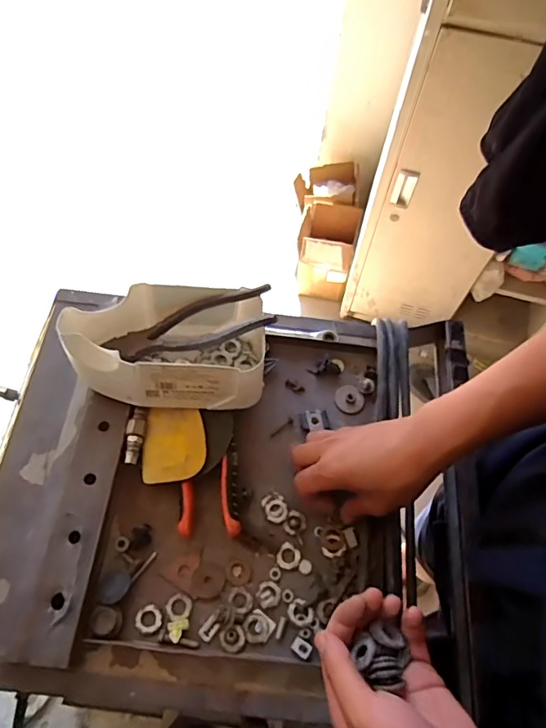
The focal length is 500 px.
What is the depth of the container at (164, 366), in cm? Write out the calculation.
Endpoints: (58, 339), (265, 350)
Physical size ≈ 19.2 cm
Apparent size = √((265 - 58)² + (350 - 339)²) = 207 px
Depth = focal length × physical size / apparent size = 500 × 19.2 / 207 = 46.4 cm
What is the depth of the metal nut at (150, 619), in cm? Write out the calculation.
Endpoints: (150, 603), (149, 635)
Physical size ≈ 2.7 cm
Apparent size = √((150 - 149)² + (635 - 603)²) = 32 px
Depth = focal length × physical size / apparent size = 500 × 2.7 / 32 = 42.2 cm
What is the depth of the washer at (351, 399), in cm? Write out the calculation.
Endpoints: (334, 399), (364, 399)
Physical size ≈ 3.2 cm
Apparent size = 364 - 334 = 30 px
Depth = focal length × physical size / apparent size = 500 × 3.2 / 30 = 53.3 cm
